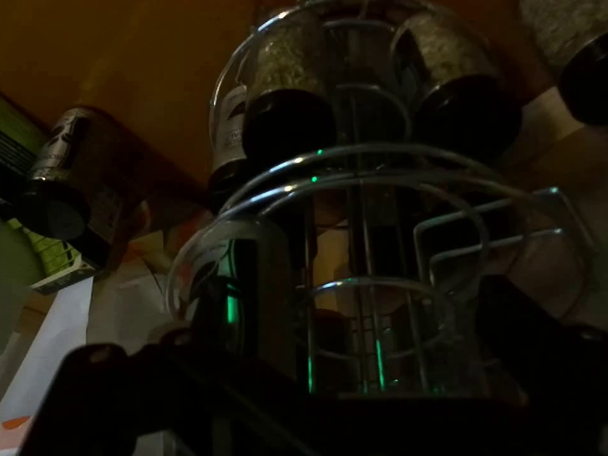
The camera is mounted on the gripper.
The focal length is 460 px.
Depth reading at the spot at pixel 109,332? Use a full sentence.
The camera is separated from the spot at pixel 109,332 by 31.1 centimeters.

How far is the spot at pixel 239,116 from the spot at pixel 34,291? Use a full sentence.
Between the spot at pixel 239,116 and the spot at pixel 34,291, the distance is 24.7 centimeters.

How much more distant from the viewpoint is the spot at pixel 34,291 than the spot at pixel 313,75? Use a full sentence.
The depth gap between the spot at pixel 313,75 and the farther spot at pixel 34,291 is 14.0 centimeters.

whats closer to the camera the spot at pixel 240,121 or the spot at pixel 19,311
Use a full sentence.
Comparing how far the spot at pixel 240,121 and the spot at pixel 19,311 are from the camera, the nearer is the spot at pixel 240,121.

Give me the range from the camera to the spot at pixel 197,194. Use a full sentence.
From the viewpoint of this photo, the spot at pixel 197,194 is 39.4 centimeters away.

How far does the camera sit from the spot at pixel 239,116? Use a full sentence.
As far as I can tell, the spot at pixel 239,116 is 25.1 centimeters from the camera.

